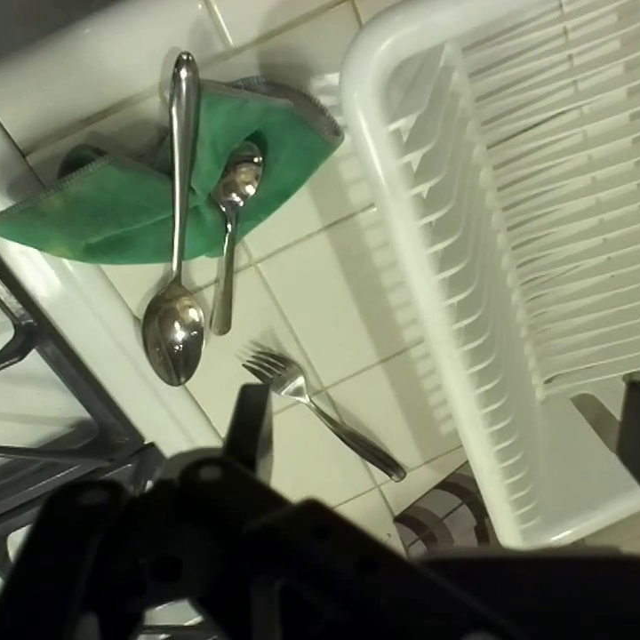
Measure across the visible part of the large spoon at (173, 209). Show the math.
True span ≈ 18.2 cm
Edges: (173, 68), (173, 385)
Span in the image = 385 - 68 = 317 px
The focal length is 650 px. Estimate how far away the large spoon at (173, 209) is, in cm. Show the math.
Distance = focal length · true span / span in the image = 650 · 18.2 / 317 = 37.3 cm
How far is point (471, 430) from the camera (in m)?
0.361
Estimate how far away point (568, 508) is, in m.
0.425
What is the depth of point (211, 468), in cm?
11.4
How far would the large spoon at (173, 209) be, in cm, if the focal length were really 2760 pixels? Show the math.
Distance = focal length · true span / span in the image = 2760 · 18.2 / 317 = 158.5 cm
